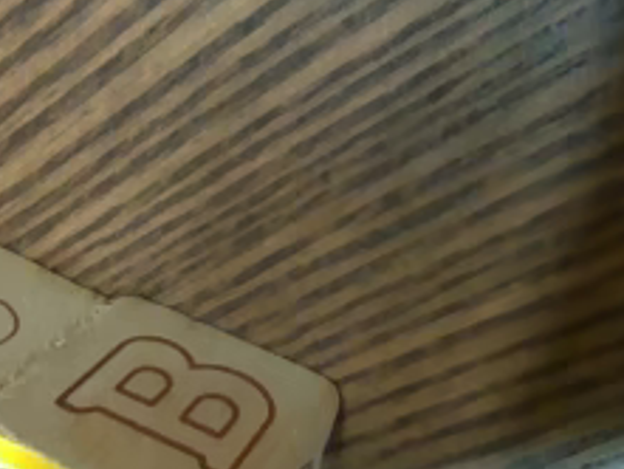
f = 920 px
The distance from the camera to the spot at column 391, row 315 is 3.9 inches.
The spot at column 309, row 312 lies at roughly 4.0 inches from the camera.
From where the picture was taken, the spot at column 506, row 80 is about 3.4 inches away.
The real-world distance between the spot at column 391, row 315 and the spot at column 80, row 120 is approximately 1.6 inches.
